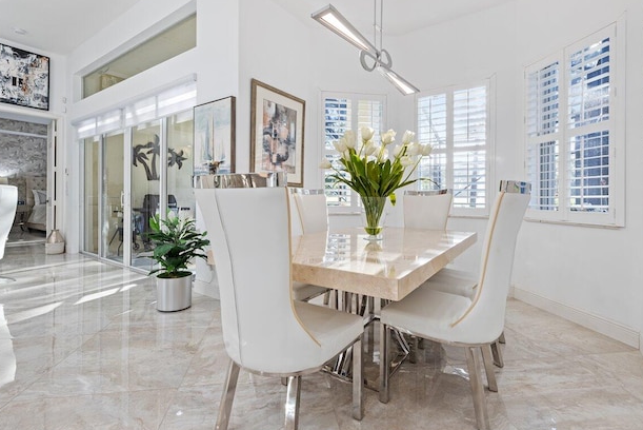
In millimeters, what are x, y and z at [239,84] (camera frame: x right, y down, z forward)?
(-782, -1235, 3007)

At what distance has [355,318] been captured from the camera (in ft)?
4.49

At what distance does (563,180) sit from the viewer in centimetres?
275

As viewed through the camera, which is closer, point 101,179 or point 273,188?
point 273,188

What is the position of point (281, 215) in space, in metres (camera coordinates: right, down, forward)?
(-0.12, 0.00, 0.97)

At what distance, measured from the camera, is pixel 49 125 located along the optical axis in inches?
221

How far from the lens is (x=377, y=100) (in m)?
4.22

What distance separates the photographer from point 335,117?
417 cm

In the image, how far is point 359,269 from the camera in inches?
42.8

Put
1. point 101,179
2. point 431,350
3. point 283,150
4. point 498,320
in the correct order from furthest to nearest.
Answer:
1. point 101,179
2. point 283,150
3. point 431,350
4. point 498,320

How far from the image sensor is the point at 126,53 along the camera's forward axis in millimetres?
4429

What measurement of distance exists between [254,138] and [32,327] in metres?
2.36

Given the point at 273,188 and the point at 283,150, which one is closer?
the point at 273,188

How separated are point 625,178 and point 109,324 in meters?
3.98

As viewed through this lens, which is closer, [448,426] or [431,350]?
[448,426]

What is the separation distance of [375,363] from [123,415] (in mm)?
1293

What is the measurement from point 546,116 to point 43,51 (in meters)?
7.36

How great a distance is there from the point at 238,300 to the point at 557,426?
1461mm

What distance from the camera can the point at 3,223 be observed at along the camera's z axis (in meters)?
3.53

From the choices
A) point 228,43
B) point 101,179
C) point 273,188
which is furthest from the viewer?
point 101,179

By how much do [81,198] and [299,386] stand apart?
5905mm

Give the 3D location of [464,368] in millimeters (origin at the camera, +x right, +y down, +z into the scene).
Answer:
(823, 881, 1844)

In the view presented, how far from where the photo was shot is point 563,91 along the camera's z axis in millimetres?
2766
